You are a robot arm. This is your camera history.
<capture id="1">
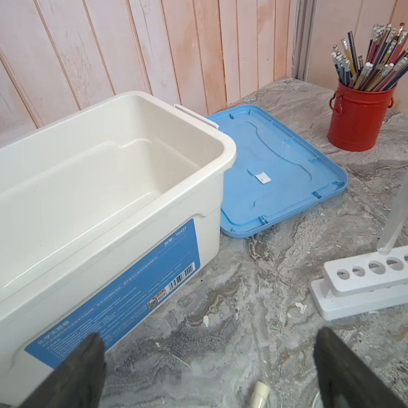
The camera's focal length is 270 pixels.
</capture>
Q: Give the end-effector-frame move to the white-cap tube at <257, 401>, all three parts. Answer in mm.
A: 50 right / 204 down / 88 forward
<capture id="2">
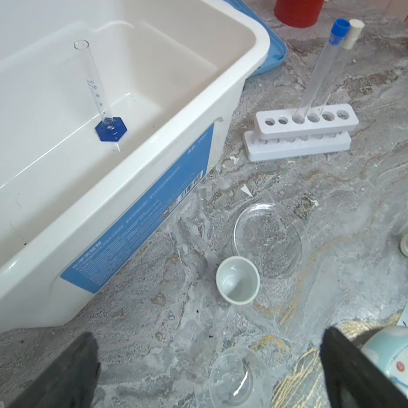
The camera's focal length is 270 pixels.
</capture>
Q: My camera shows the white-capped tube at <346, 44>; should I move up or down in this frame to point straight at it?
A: up
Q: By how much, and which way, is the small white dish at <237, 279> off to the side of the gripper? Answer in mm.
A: 36 right
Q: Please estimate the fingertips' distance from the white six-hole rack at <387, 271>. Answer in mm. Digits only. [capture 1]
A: 296
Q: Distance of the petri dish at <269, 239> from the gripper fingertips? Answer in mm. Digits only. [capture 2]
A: 257
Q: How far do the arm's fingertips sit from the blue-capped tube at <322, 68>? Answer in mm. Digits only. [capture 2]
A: 309
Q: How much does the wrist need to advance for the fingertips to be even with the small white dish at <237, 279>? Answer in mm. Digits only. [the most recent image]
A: 172
